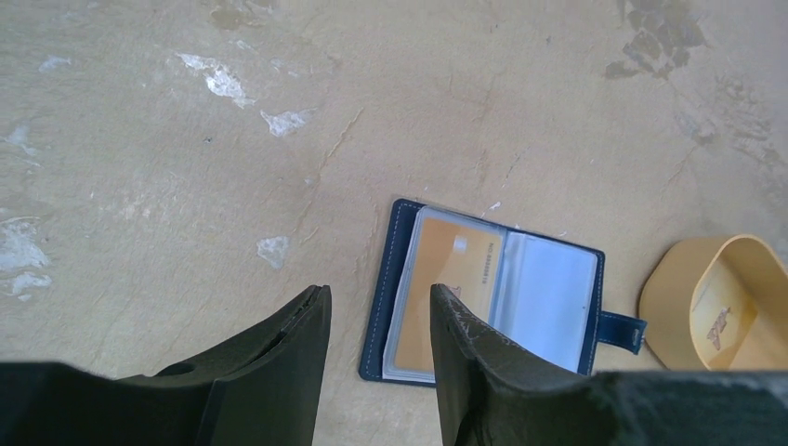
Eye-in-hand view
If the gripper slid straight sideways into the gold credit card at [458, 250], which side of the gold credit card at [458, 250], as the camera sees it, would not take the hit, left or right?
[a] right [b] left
a
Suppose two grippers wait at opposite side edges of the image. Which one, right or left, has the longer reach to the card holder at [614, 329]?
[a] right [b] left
b
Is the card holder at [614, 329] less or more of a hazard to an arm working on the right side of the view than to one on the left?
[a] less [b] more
b
